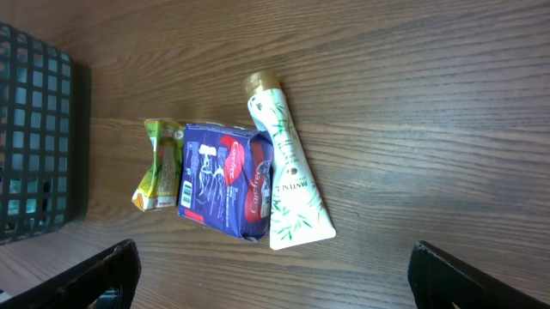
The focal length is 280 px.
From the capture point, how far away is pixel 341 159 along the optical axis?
1.087ft

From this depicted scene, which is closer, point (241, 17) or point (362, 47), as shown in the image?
point (362, 47)

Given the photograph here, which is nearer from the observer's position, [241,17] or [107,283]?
[107,283]

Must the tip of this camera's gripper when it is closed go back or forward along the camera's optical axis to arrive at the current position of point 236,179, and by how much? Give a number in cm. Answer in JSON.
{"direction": "forward", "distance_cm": 21.8}

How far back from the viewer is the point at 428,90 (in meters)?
0.30

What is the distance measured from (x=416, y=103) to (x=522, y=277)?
188mm

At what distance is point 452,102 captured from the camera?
0.937ft

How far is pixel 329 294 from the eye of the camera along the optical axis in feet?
1.07

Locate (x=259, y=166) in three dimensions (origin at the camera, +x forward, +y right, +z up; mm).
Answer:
(319, -14, -15)

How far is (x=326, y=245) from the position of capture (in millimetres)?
331

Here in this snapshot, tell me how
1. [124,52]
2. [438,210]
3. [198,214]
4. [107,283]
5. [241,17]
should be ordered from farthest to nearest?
[124,52], [241,17], [198,214], [438,210], [107,283]

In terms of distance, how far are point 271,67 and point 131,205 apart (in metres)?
0.34

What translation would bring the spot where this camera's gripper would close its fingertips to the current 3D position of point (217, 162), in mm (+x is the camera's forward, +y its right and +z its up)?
(236, -64, 24)

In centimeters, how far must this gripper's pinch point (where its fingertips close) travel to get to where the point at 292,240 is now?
23.4

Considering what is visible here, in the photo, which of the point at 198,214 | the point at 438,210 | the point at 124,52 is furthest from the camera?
the point at 124,52

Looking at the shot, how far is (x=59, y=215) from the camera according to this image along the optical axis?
489mm

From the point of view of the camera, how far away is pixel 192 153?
35.3 cm

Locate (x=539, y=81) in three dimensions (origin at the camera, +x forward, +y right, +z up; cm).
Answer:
(25.6, 24.7, 6.6)

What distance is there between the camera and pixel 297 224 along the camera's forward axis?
1.029 feet

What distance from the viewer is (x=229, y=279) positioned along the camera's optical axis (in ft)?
1.27

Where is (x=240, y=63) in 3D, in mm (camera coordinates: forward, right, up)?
(409, -47, 132)

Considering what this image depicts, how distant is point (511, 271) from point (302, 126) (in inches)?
9.98

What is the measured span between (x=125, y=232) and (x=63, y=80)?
0.31m

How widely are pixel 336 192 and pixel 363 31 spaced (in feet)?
0.64

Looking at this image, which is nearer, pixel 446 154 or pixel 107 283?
pixel 107 283

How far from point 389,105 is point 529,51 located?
0.13 meters

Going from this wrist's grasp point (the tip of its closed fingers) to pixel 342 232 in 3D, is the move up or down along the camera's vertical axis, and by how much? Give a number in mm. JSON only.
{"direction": "down", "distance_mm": 57}
